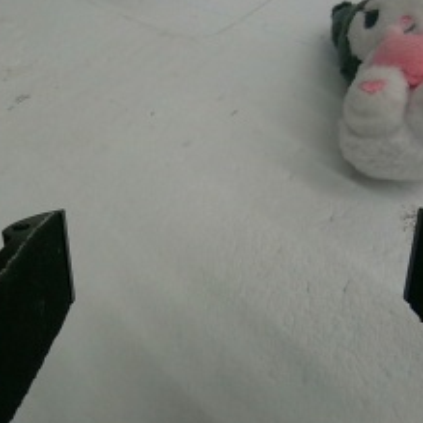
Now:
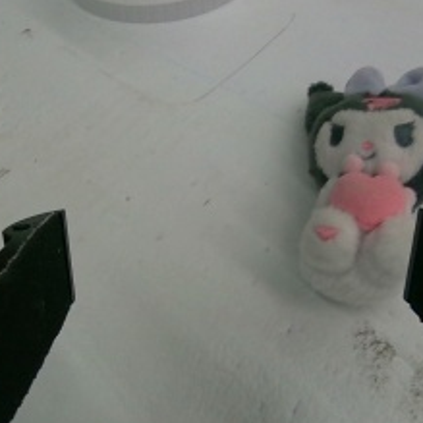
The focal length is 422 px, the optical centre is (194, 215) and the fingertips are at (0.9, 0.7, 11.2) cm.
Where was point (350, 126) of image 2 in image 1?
[386, 5]
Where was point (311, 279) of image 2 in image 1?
[356, 149]
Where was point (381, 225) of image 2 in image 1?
out of view
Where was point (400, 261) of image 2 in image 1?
out of view
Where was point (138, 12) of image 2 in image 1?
out of view
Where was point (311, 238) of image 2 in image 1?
[356, 93]
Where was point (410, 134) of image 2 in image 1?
out of view
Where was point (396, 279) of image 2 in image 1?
out of view
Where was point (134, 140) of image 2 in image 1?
[156, 66]
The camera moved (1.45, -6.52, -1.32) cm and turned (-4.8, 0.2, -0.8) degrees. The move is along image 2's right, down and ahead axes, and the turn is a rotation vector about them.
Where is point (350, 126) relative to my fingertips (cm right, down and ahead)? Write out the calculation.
Match in image 1: (386, 5)
Lens distortion: small
Without the rotation = (386, 5) rotated by (4.8, -0.2, 0.8) degrees = (396, -38)
Shift in y = -38 − 126 = -164 px
Pixels from centre = -38 − 215 = -253 px
Depth = (focal length × move down − pixels from centre × move ahead) ÷ shift = (422 × (-6.52) − (-253) × (-1.32)) ÷ (-164) = (-2751.44 − 333.96) ÷ (-164) = -3085.4 ÷ (-164) = 18.8 cm
Right of the camera = (x − centre x) × depth ÷ focal length = (350 − 194) × 18.8 ÷ 422 = 6.9 cm
Down from the camera = (y − centre y) × depth ÷ focal length = (126 − 215) × 18.8 ÷ 422 = -4.0 cm
Offset = (right, down, depth) − fingertips = (6.9, -4.0, 18.8) − (0.9, 0.7, 11.2) = (6.0, -4.7, 7.6) cm
Between the fingers? no
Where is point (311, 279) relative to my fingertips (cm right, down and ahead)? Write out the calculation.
Match in image 1: (356, 149)
Lens distortion: small
Without the rotation = (356, 149) rotated by (4.8, -0.2, 0.8) degrees = (358, 115)
Shift in y = 115 − 279 = -164 px
Pixels from centre = 115 − 215 = -100 px
Depth = (focal length × move down − pixels from centre × move ahead) ÷ shift = (422 × (-6.52) − (-100) × (-1.32)) ÷ (-164) = (-2751.44 − 132) ÷ (-164) = -2883.44 ÷ (-164) = 17.6 cm
Right of the camera = (x − centre x) × depth ÷ focal length = (311 − 194) × 17.6 ÷ 422 = 4.9 cm
Down from the camera = (y − centre y) × depth ÷ focal length = (279 − 215) × 17.6 ÷ 422 = 2.7 cm
Offset = (right, down, depth) − fingertips = (4.9, 2.7, 17.6) − (0.9, 0.7, 11.2) = (4.0, 2.0, 6.4) cm
Between the fingers? no
